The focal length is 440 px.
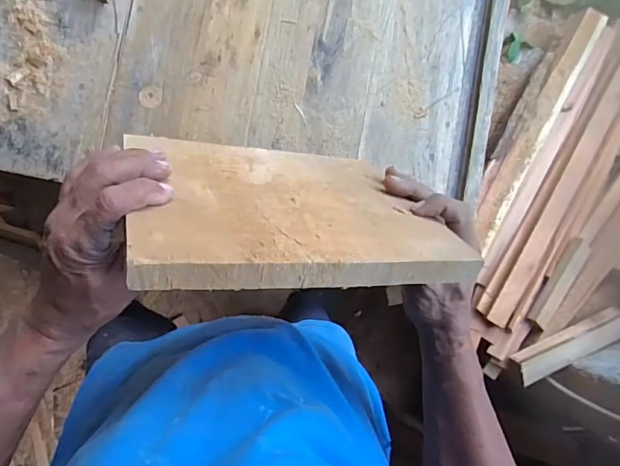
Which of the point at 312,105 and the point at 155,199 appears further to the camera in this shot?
the point at 312,105

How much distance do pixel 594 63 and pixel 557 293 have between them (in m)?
0.524

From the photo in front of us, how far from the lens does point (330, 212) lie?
352 millimetres

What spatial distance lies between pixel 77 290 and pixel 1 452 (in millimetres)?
137

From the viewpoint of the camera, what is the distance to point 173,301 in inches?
52.23

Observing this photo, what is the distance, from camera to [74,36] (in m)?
0.649

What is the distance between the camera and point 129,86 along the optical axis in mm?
657

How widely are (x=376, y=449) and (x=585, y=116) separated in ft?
2.967

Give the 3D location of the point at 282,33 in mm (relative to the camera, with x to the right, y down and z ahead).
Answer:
(-45, -317, 698)

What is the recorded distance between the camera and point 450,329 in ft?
1.359

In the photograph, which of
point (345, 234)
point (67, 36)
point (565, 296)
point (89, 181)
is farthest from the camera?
point (565, 296)

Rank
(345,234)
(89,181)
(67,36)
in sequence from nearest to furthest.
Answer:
(89,181)
(345,234)
(67,36)

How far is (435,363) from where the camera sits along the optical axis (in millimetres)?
426

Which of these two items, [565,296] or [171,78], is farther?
[565,296]

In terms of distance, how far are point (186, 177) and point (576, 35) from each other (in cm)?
105.4

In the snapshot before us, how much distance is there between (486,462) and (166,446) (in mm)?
275

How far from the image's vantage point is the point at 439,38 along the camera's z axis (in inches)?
29.00

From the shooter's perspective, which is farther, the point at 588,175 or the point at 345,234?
the point at 588,175

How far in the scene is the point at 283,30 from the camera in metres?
0.699

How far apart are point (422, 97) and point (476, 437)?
51.0 cm

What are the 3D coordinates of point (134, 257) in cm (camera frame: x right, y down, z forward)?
(-9.7, 1.3, 23.9)

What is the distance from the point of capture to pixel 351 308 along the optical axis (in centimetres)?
133.2

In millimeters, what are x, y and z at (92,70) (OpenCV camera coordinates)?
(-333, -249, 650)
